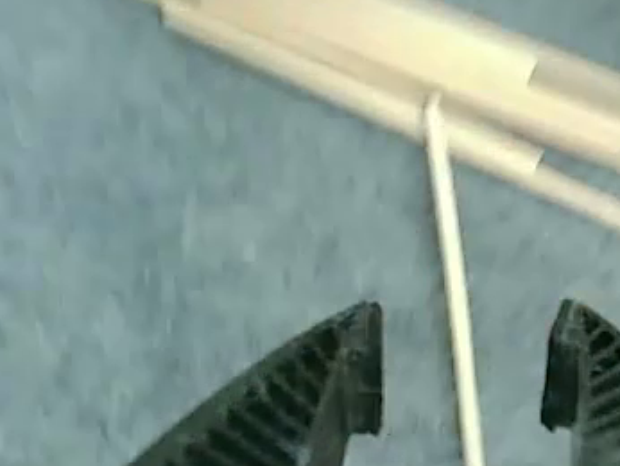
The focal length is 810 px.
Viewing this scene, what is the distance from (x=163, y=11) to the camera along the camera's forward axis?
0.31 m

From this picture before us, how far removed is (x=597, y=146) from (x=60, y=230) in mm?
195

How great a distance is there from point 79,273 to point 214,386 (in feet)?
0.20

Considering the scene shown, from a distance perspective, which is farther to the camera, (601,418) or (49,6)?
(49,6)

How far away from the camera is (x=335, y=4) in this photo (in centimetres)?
30.6

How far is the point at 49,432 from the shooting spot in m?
0.29

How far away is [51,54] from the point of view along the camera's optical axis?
310 millimetres

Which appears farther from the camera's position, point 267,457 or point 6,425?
point 6,425

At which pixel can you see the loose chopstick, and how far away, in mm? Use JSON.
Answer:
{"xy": [456, 285], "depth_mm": 287}

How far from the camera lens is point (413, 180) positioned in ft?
0.97

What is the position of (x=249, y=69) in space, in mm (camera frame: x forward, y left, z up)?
(306, 23, 61)

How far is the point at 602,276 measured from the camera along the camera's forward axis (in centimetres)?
28.6

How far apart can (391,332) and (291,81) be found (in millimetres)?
99

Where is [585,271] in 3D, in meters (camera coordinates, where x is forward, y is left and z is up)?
(0.287, -0.099, -0.014)

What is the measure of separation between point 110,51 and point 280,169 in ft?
0.26

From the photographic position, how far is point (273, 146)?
30.1cm

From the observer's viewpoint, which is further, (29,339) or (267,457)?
(29,339)

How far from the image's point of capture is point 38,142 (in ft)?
1.00
